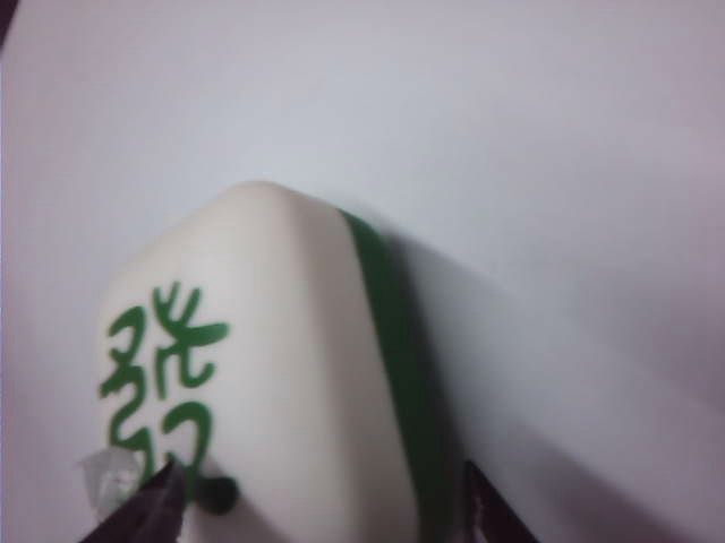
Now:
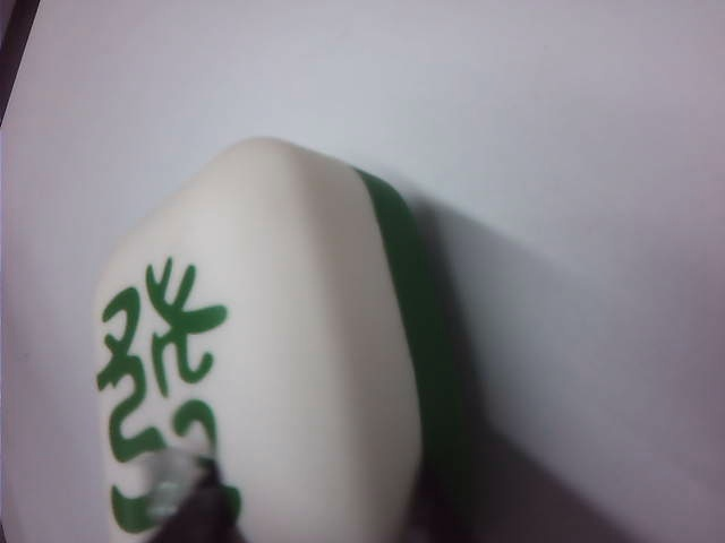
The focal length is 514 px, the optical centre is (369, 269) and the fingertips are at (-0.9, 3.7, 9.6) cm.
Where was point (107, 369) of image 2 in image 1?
[110, 379]
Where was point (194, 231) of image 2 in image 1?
[198, 259]
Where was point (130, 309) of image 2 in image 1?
[136, 325]
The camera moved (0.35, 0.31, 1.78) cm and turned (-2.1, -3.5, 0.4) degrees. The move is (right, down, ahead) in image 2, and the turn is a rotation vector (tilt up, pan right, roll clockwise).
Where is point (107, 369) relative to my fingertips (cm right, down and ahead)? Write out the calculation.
Match in image 1: (110, 379)
Lens distortion: small
With the camera's turn undone = (110, 379) rotated by (2.1, 3.5, -0.4) degrees = (151, 358)
Shift in x = 151 - 107 = 44 px
Pixels from centre = 151 - 369 = -218 px
Depth = (focal length × move right - pixels from centre × move ahead) / shift = (514 × 0.35 - (-218) × 1.78) / 44 = (179.9 - (-388.04)) / 44 = 567.94 / 44 = 12.9 cm
Right of the camera = (x - centre x) × depth / focal length = (107 - 369) × 12.9 / 514 = -6.6 cm
Down from the camera = (y - centre y) × depth / focal length = (369 - 269) × 12.9 / 514 = 2.5 cm
From the fingertips = (right, down, depth) - fingertips = (-6.6, 2.5, 12.9) - (-0.9, 3.7, 9.6) = (-5.7, -1.2, 3.3) cm
Between the fingers? no
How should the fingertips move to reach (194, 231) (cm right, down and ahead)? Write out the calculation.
Match in image 1: (198, 259)
Lens distortion: small
With the camera's turn undone = (198, 259) rotated by (2.1, 3.5, -0.4) degrees = (232, 242)
Shift in x = 232 - 194 = 38 px
Pixels from centre = 232 - 369 = -137 px
Depth = (focal length × move right - pixels from centre × move ahead) / shift = (514 × 0.35 - (-137) × 1.78) / 38 = (179.9 - (-243.86)) / 38 = 423.76 / 38 = 11.2 cm
Right of the camera = (x - centre x) × depth / focal length = (194 - 369) × 11.2 / 514 = -3.8 cm
Down from the camera = (y - centre y) × depth / focal length = (231 - 269) × 11.2 / 514 = -0.8 cm
From the fingertips = (right, down, depth) - fingertips = (-3.8, -0.8, 11.2) - (-0.9, 3.7, 9.6) = (-2.9, -4.5, 1.6) cm
Between the fingers? no
